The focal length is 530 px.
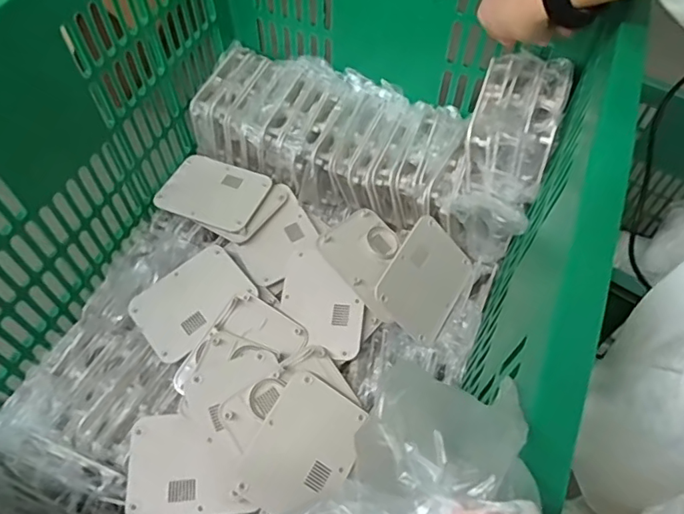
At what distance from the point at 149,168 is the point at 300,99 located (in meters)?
0.20

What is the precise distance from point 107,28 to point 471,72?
39.1 centimetres

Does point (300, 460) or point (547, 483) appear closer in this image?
point (547, 483)

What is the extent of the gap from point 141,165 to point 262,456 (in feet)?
1.17

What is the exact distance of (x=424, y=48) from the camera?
616 mm

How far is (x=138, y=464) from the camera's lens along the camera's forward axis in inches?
19.62

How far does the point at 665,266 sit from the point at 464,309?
703 millimetres

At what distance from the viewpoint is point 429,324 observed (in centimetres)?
58.1

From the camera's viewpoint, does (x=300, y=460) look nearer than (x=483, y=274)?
Yes

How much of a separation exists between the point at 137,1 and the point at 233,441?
0.45 m

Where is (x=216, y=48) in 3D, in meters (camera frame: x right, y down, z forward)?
(-0.164, -0.272, 0.687)

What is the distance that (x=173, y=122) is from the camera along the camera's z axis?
64.3 cm

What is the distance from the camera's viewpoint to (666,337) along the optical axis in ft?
0.94

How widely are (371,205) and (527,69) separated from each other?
0.23 m

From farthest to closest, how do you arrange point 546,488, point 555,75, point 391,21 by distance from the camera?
point 391,21, point 555,75, point 546,488

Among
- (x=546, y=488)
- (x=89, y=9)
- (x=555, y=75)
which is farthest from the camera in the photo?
(x=555, y=75)

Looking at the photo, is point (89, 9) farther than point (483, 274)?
No

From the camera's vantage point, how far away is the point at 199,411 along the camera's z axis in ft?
1.68

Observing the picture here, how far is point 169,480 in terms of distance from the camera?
0.50 metres

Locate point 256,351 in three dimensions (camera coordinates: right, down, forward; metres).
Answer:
(-0.090, 0.099, 0.552)

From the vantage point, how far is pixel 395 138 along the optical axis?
2.117 feet

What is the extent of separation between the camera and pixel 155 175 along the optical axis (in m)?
0.65

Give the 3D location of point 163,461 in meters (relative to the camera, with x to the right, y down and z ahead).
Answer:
(-0.170, 0.195, 0.504)
